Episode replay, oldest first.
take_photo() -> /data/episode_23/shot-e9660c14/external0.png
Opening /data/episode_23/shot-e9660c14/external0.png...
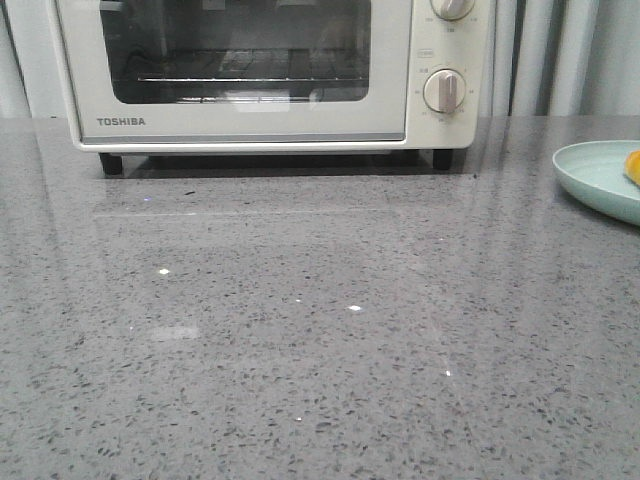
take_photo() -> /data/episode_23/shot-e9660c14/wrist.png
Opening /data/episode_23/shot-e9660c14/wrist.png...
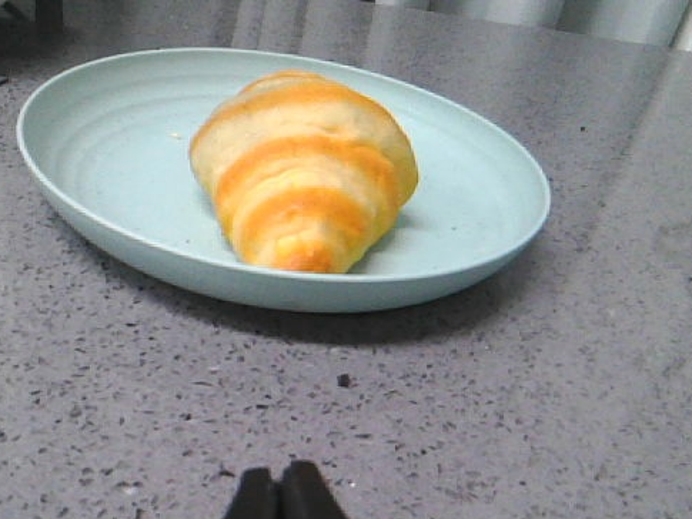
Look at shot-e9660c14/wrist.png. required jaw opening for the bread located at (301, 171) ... 0.076 m
